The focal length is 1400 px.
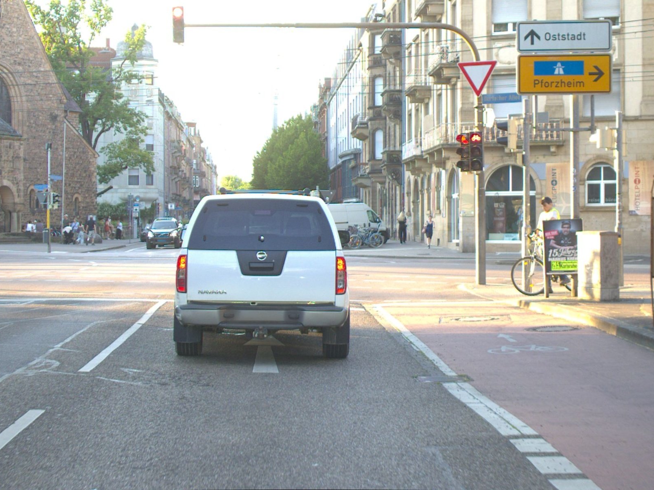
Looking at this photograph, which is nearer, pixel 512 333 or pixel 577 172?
pixel 512 333

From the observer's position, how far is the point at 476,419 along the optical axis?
418 inches

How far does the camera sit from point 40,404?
36.6 feet

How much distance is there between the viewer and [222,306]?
46.5 feet

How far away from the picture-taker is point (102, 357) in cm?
1480

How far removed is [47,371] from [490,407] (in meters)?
4.63

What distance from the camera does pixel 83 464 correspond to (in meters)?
8.55

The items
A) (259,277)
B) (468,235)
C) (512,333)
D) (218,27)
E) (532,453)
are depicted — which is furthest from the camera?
(468,235)

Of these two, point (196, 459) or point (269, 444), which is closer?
point (196, 459)

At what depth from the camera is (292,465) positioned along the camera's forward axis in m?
8.52

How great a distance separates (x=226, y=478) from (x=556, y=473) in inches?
77.8

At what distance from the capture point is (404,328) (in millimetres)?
19364

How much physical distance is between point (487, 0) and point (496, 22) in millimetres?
1054

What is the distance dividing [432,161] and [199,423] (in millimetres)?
61053

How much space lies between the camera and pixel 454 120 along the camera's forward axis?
67400 mm

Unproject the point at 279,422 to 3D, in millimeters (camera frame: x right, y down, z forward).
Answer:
(-350, 1307, 10406)

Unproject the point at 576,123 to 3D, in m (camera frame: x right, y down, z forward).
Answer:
(10.49, -5.07, 58.95)

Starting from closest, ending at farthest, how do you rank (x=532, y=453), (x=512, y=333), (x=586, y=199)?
(x=532, y=453) → (x=512, y=333) → (x=586, y=199)

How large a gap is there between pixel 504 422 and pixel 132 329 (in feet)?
28.8

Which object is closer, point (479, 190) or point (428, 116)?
point (479, 190)

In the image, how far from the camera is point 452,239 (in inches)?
2655

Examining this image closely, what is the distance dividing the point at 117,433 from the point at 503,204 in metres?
57.5

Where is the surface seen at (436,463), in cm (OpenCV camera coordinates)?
(67, 134, 862)
